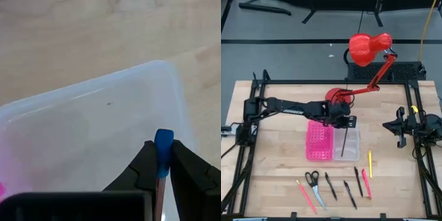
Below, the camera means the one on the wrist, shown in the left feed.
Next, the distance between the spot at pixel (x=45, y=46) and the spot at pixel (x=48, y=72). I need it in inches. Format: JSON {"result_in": 0.6}
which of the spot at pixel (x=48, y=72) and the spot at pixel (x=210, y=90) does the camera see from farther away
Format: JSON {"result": "spot at pixel (x=210, y=90)"}
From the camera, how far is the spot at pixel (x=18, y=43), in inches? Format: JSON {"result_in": 5.1}
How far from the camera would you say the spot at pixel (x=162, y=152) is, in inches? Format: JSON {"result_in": 3.7}
